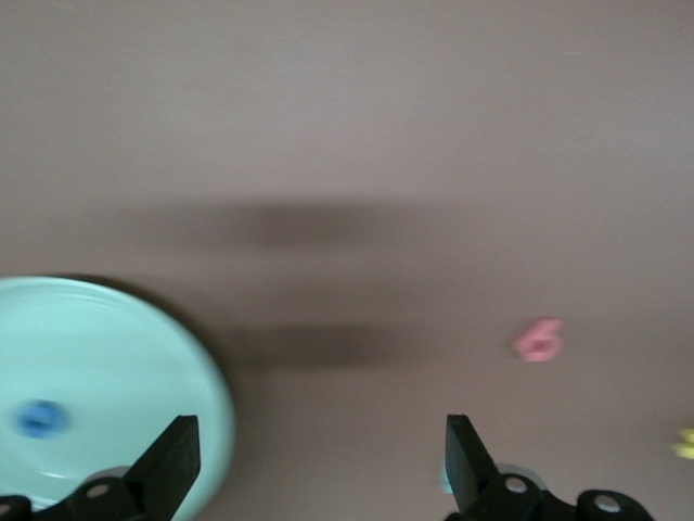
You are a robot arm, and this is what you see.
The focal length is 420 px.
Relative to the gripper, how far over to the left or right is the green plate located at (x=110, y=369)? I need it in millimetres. Left by 149 mm.
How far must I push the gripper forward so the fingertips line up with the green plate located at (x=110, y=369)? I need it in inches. About 4.3 in.
